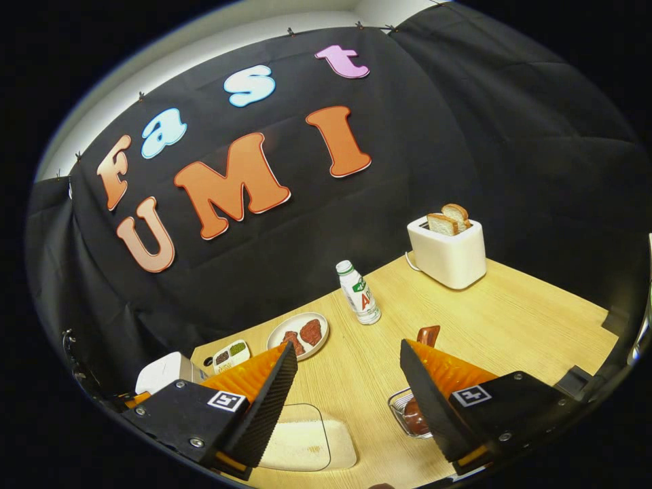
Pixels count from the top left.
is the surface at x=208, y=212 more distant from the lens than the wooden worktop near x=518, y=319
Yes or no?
yes

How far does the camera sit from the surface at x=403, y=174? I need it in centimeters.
70.8 cm

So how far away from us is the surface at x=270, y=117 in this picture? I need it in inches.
24.3 in

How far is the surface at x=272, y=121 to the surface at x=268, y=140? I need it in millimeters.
84 mm

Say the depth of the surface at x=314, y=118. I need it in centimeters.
62.6 cm

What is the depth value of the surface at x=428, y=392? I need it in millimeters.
75 mm

